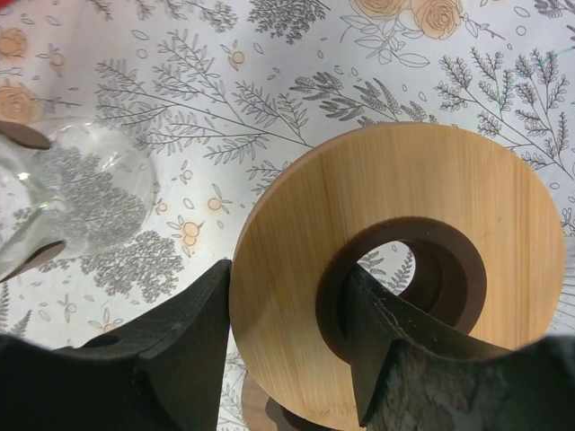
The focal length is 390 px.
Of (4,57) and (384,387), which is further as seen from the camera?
(4,57)

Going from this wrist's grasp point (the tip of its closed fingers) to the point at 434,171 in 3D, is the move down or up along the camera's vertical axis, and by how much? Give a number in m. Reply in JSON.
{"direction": "up", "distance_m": 0.034}

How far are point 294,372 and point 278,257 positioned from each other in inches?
1.70

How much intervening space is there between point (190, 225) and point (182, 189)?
0.03 metres

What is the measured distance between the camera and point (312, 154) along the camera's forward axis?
11.9 centimetres

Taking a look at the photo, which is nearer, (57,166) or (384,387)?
(384,387)

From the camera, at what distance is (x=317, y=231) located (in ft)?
0.41

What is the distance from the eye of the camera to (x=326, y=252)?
0.412ft

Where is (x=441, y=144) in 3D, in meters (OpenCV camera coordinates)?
(0.047, -0.022, 0.119)

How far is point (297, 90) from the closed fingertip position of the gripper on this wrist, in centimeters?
14.6

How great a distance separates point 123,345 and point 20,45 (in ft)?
0.87

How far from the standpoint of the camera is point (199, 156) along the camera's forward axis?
0.26 metres

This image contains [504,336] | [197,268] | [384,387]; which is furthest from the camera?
[197,268]

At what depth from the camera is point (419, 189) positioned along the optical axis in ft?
0.40

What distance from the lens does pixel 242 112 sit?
25.6 cm

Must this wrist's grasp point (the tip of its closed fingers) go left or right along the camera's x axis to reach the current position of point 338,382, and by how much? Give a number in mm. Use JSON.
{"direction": "right", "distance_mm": 18}

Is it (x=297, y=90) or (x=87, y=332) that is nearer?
(x=297, y=90)

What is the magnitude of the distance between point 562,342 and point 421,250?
118 millimetres

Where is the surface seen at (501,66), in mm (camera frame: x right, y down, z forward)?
(140, -97, 252)

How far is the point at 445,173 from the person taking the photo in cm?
12.1

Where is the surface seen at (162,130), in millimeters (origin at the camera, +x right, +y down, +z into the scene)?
(-83, -56, 258)

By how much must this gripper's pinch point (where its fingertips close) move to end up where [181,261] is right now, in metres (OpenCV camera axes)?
(-0.074, 0.012, 0.122)

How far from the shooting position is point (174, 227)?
0.877 ft

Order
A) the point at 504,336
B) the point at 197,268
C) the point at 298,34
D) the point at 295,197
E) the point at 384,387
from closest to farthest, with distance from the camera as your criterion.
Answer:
the point at 384,387
the point at 295,197
the point at 504,336
the point at 298,34
the point at 197,268

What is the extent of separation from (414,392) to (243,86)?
9.01 inches

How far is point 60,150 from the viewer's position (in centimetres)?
26.0
